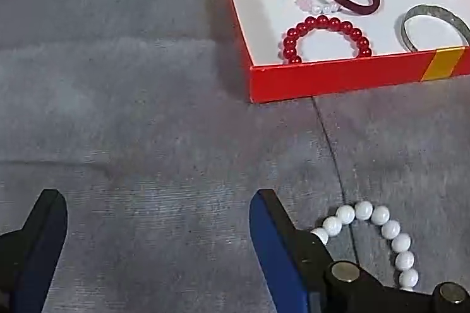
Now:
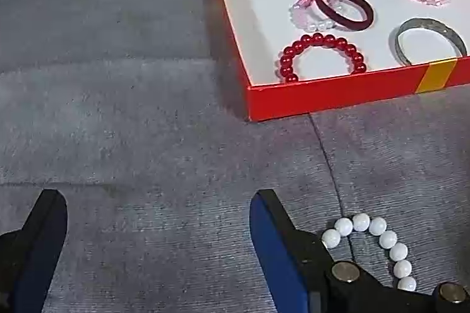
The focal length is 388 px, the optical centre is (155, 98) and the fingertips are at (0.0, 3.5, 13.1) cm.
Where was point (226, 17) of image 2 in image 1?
out of view
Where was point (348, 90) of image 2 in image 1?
[352, 74]
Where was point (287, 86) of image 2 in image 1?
[290, 67]
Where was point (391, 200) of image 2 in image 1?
[394, 189]
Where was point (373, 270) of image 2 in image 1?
[374, 262]
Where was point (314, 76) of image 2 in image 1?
[319, 58]
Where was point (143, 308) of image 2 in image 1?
[134, 294]
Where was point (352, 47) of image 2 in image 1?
[357, 30]
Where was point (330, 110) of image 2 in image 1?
[334, 94]
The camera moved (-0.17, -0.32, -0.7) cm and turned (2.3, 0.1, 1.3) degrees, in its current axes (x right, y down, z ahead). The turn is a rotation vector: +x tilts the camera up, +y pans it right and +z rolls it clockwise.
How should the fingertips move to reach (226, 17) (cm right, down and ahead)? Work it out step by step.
Match in image 1: out of view, so can't triangulate
Depth by eye ≈ 28.8 cm
Right of the camera ≈ 5.4 cm
Down from the camera ≈ -6.1 cm
From the fingertips = (right, down, depth) - fingertips = (5.4, -6.1, 28.8) - (0.0, 3.5, 13.1) = (5.4, -9.6, 15.7) cm
Would closing now pinch that exact spot? no
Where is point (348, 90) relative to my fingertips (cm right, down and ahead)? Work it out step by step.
Match in image 1: (352, 74)
Lens distortion: too large to triangulate
Depth by eye ≈ 21.7 cm
Right of the camera ≈ 11.8 cm
Down from the camera ≈ -0.5 cm
From the fingertips = (right, down, depth) - fingertips = (11.8, -0.5, 21.7) - (0.0, 3.5, 13.1) = (11.8, -4.0, 8.6) cm
Would closing now pinch that exact spot? no
